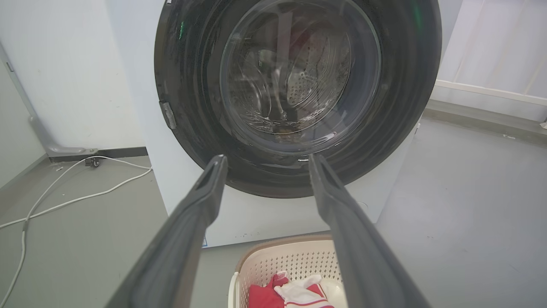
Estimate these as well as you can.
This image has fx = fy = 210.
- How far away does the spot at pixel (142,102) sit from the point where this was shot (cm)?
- 37.4 centimeters.
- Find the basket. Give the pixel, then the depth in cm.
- (282,256), 50.5 centimeters
